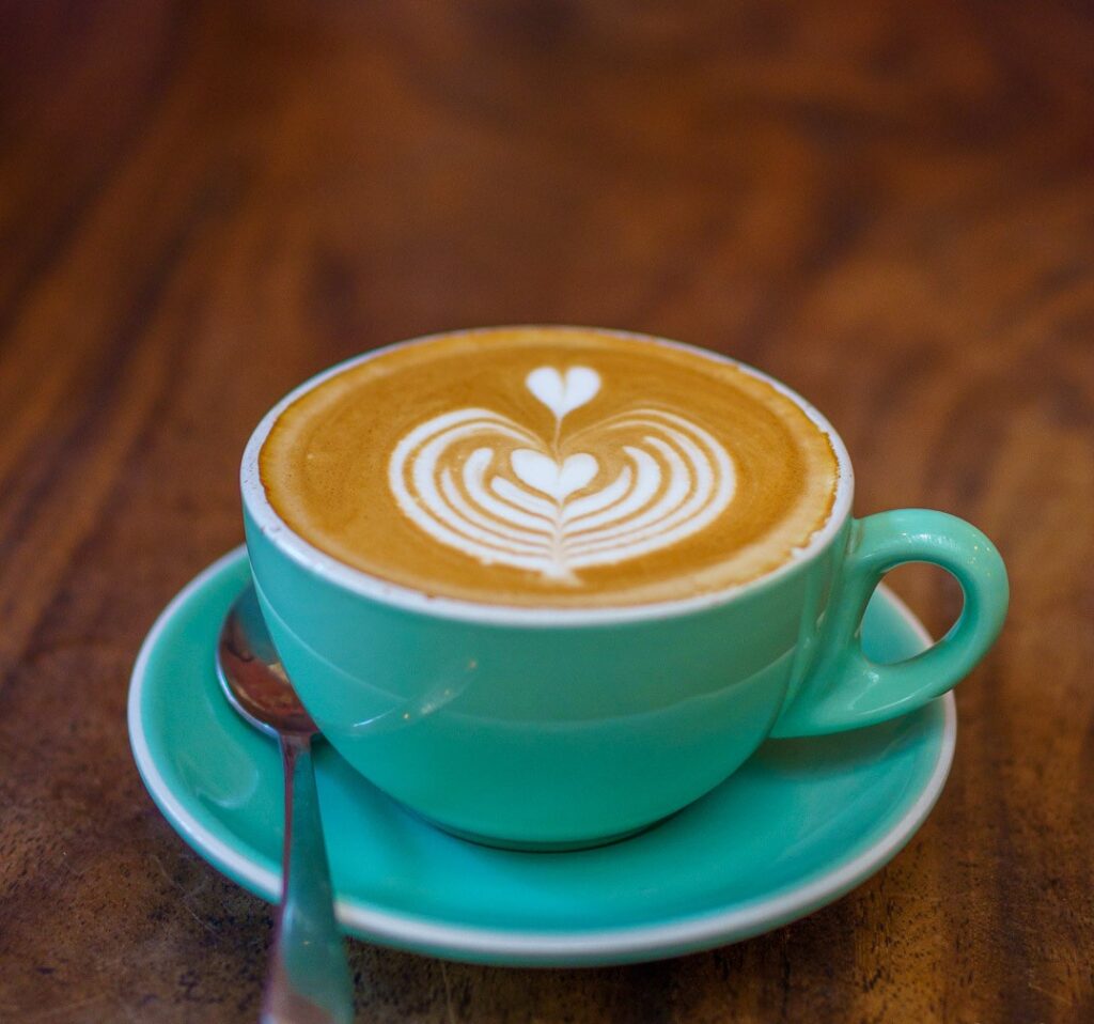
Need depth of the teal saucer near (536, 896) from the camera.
around 32.8 centimeters

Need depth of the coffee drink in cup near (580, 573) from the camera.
around 31.5 centimeters

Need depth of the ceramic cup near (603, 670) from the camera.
around 30.4 centimeters

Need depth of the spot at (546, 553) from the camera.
around 32.2 centimeters

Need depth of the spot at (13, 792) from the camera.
around 36.5 centimeters

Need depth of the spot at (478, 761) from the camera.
around 31.7 centimeters

